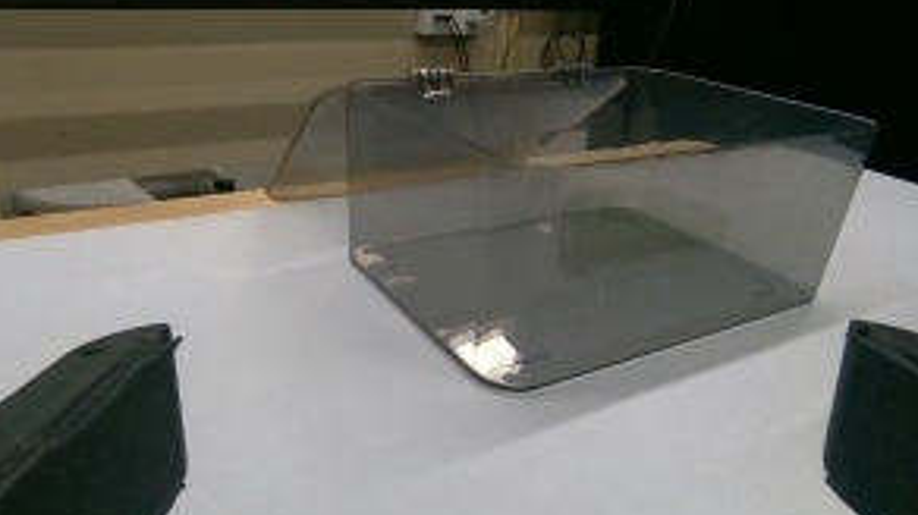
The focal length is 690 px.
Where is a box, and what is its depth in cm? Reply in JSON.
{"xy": [598, 208], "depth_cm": 25.9}
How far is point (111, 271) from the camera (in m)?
0.367
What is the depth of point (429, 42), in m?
1.575
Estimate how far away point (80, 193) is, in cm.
136.2
